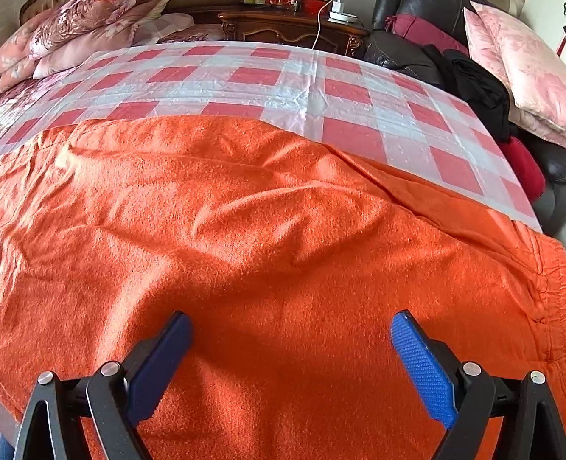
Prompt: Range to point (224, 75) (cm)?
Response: 28.3 centimetres.

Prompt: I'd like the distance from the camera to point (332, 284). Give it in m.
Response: 0.119 metres.

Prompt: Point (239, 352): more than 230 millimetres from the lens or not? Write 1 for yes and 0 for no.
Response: 0

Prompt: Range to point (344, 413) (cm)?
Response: 8.9 centimetres.

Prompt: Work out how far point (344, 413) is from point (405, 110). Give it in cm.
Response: 32.6 centimetres.

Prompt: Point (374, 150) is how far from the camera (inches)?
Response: 8.4 inches.

